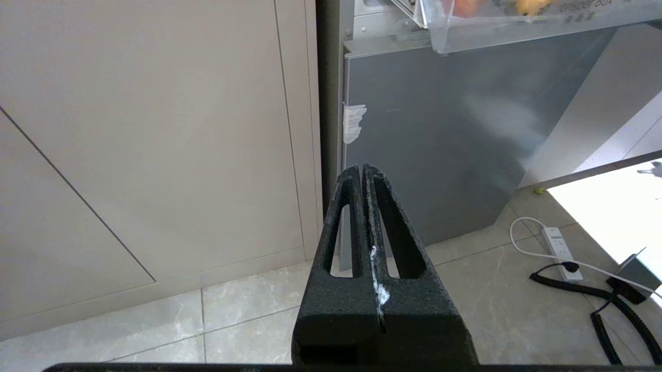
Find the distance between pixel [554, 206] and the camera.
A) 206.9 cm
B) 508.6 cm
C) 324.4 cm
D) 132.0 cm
D
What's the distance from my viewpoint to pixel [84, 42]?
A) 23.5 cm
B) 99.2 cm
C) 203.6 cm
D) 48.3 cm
D
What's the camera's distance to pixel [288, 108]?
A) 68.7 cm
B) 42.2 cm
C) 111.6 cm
A
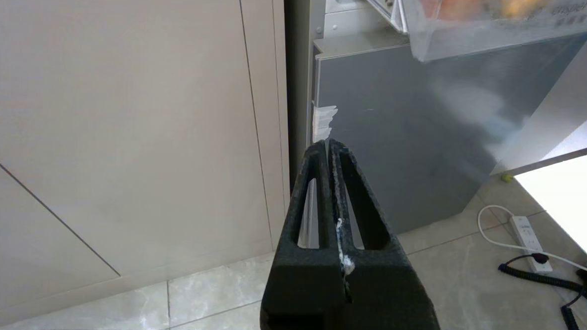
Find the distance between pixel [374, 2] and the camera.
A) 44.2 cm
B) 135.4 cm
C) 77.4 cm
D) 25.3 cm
A
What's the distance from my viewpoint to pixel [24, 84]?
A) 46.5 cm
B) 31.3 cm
A
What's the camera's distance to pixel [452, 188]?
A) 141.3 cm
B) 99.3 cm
B
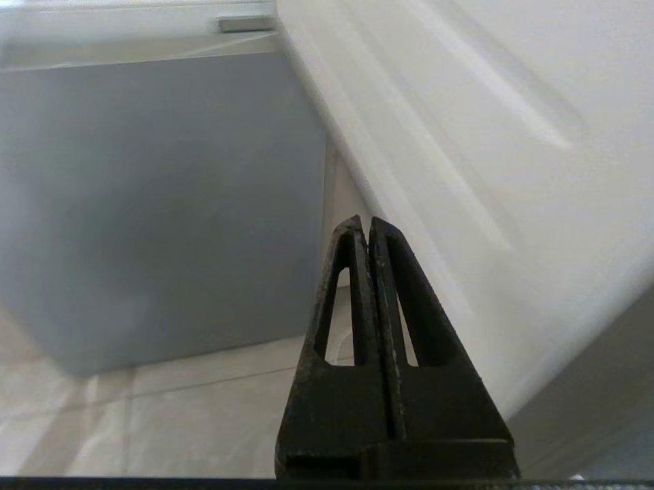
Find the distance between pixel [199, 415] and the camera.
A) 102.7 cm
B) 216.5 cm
A
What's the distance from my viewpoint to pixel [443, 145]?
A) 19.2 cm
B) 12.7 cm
A
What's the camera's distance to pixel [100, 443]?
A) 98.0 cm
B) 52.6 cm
A
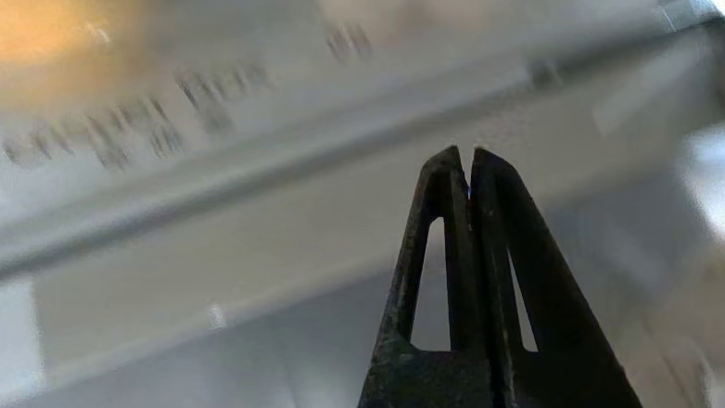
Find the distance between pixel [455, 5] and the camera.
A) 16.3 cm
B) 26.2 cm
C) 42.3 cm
B
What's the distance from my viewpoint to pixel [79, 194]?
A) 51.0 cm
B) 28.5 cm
B
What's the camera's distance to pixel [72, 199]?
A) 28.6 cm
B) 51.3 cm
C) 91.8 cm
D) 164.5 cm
A
